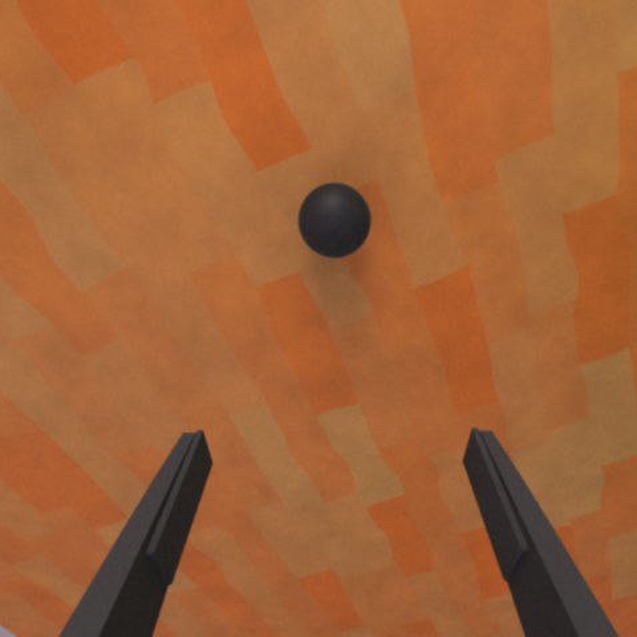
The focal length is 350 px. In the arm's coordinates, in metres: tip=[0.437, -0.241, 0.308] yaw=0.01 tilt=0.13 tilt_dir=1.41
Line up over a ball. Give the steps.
Ball: at (335, 220)
Going straight down, the gripper lands at: (331, 269)
Error right in the image ≈ 0.003 m
Error up in the image ≈ 0.052 m
Image right, in the arm's axes = (cos(yaw), sin(yaw)) = (cos(0.01), sin(0.01)) = (1.000, 0.010)
Image up, in the arm's axes = (-sin(yaw), cos(yaw)) = (-0.010, 1.000)
Move = error right × image right + error up × image up = 0.003 × (1.000, 0.010) + 0.052 × (-0.010, 1.000) = (0.002, 0.052) m
Target = tip + move = (0.437, -0.241) + (0.002, 0.052) = (0.439, -0.189) m
Length of the move = √(0.002² + 0.052²) = 0.052 m
Lined up to begin with (within 0.02 m)? 0.052 ≥ 0.02, so no
